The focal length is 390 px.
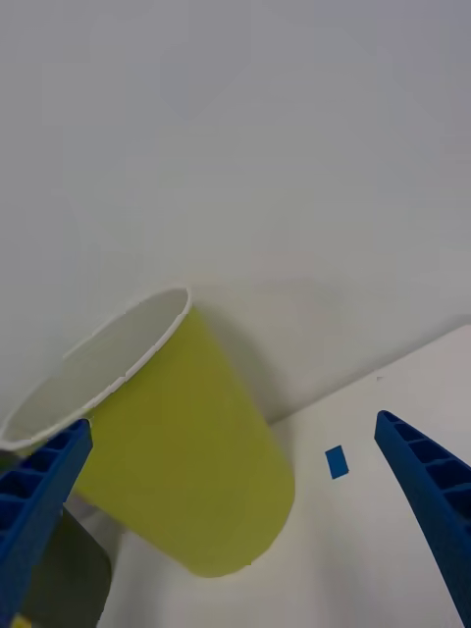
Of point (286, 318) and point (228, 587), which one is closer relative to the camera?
point (228, 587)

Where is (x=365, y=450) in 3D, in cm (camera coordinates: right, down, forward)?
(13.3, 13.8, 38.9)

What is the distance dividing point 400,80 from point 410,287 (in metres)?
0.212

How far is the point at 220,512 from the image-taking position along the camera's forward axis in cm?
33.2

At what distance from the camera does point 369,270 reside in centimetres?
43.2

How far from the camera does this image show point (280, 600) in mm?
317

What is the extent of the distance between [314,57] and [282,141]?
0.075 meters

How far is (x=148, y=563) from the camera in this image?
42.7 cm

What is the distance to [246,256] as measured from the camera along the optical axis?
41.9 centimetres

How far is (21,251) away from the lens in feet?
1.342

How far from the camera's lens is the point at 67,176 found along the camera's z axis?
0.382 m

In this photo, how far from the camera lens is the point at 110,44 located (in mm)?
342

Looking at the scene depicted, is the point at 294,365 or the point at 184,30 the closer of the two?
the point at 184,30

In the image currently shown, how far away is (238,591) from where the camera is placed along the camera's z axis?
0.343 metres

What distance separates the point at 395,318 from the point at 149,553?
39.8 cm

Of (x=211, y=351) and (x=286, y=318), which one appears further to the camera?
(x=286, y=318)

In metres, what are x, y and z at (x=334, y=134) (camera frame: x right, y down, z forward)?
(0.097, -0.175, 0.372)

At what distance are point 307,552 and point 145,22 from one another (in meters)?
0.489

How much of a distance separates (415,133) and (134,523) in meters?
0.448

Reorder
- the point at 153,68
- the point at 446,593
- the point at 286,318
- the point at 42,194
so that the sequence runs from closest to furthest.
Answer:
the point at 446,593 < the point at 153,68 < the point at 42,194 < the point at 286,318

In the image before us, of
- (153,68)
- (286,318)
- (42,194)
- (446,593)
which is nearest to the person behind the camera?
(446,593)

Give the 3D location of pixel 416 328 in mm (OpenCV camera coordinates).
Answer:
(221, 16, 465)

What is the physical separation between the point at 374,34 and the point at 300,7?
7.0cm
